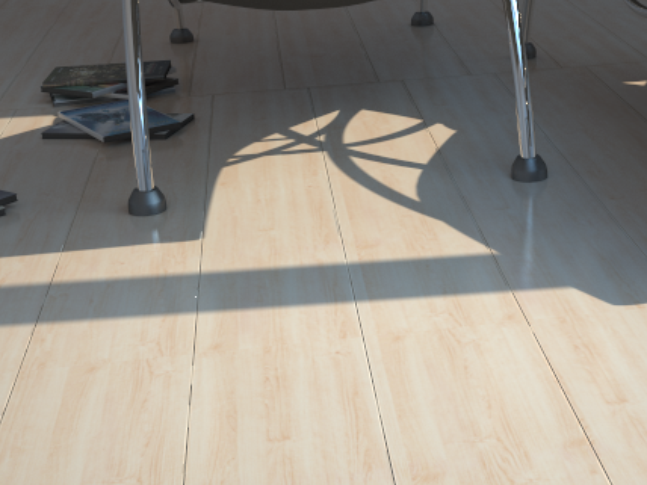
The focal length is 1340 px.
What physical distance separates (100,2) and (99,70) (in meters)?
1.53

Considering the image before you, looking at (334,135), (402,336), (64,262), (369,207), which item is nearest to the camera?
(402,336)

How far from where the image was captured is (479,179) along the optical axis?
271 centimetres

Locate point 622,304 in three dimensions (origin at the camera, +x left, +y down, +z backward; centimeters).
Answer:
(-46, 10, -204)

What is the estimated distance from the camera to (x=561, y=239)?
234 cm

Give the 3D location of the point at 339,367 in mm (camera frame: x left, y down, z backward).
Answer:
(-23, 179, -1913)

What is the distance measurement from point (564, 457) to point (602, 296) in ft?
1.70

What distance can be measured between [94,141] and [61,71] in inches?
21.7

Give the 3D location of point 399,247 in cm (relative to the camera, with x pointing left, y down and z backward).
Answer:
(-14, 1, -237)

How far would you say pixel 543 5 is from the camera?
4.51m

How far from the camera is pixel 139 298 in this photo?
223 centimetres

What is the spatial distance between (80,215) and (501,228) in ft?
2.73

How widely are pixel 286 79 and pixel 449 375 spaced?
196cm

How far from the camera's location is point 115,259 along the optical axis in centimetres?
242

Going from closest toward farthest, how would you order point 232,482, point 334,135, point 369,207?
point 232,482 < point 369,207 < point 334,135

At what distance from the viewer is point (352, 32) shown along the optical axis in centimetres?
426

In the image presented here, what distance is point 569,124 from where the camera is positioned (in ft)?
10.0

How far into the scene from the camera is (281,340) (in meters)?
2.02

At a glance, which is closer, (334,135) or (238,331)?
(238,331)

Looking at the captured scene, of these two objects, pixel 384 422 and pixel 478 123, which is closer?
pixel 384 422

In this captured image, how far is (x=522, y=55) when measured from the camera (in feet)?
8.83

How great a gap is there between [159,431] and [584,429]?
0.55 meters
